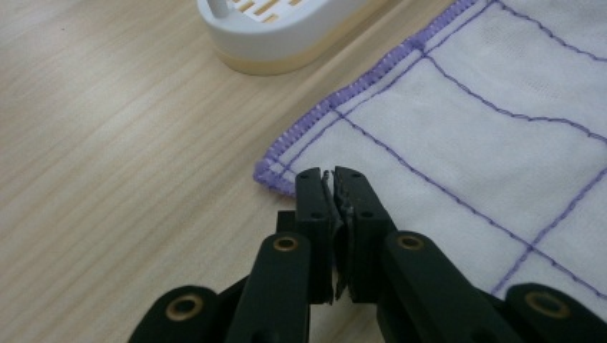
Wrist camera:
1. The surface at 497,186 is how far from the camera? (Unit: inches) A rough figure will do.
Somewhere near 4 inches.
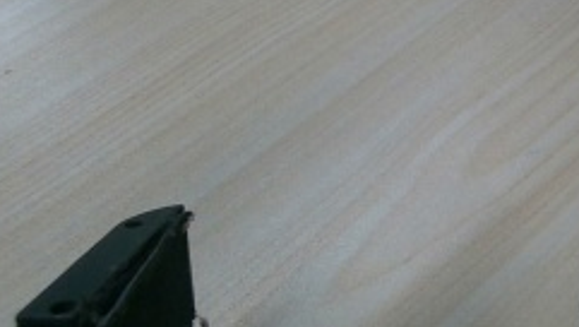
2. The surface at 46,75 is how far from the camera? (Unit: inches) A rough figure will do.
Somewhere near 6 inches.
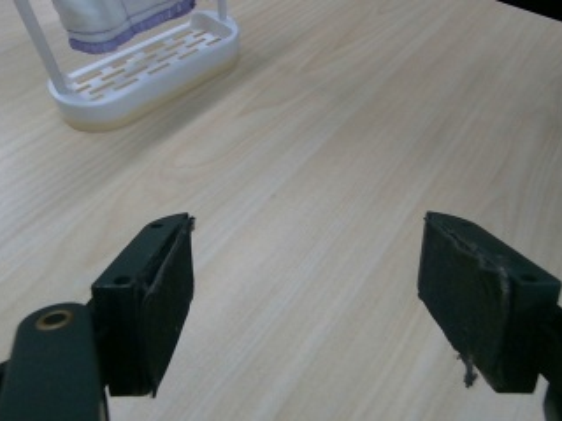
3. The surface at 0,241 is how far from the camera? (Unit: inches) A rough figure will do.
Somewhere near 9 inches.
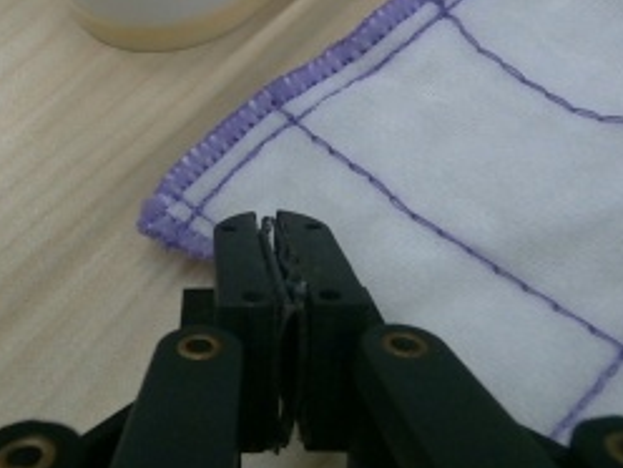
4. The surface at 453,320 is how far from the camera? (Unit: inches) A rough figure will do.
Somewhere near 4 inches.
